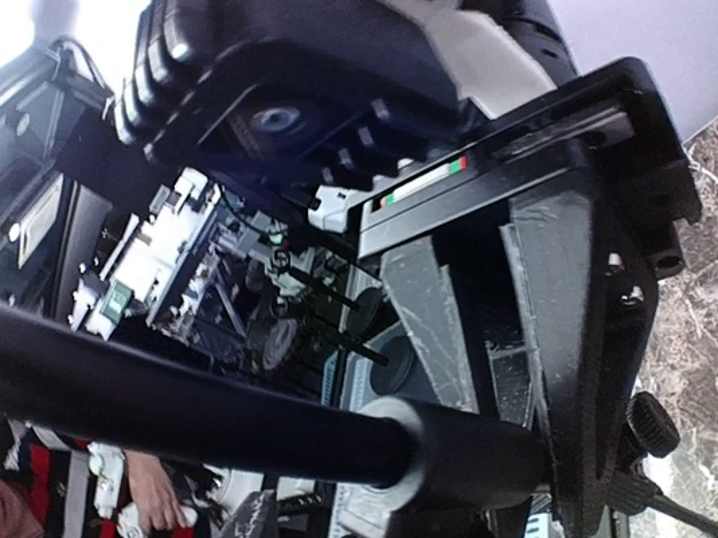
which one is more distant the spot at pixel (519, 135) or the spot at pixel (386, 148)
the spot at pixel (519, 135)
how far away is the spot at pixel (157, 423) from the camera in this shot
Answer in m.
0.040 meters
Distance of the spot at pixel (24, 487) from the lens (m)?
0.743 meters
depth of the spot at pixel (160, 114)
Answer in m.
0.059 meters
